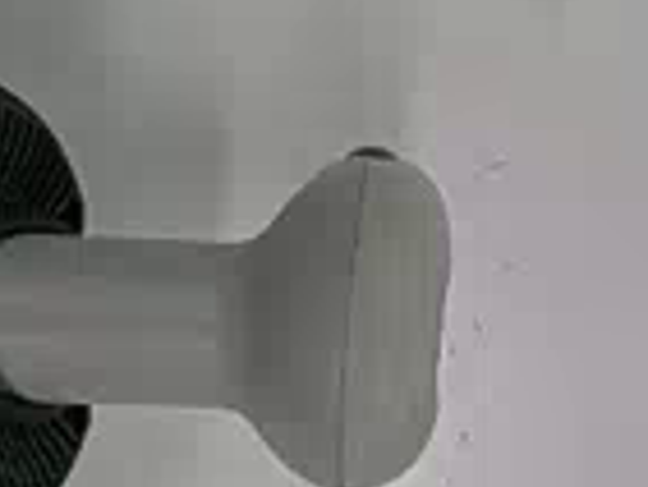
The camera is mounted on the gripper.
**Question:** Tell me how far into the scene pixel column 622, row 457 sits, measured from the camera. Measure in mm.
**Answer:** 373 millimeters

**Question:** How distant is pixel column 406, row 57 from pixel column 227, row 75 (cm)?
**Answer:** 5.8 centimeters

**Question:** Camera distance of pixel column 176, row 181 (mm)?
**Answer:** 266 millimeters

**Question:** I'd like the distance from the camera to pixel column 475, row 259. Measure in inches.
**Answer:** 12.7 inches

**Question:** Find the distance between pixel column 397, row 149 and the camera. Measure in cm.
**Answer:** 30.1 centimeters

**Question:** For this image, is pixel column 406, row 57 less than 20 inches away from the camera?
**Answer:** yep

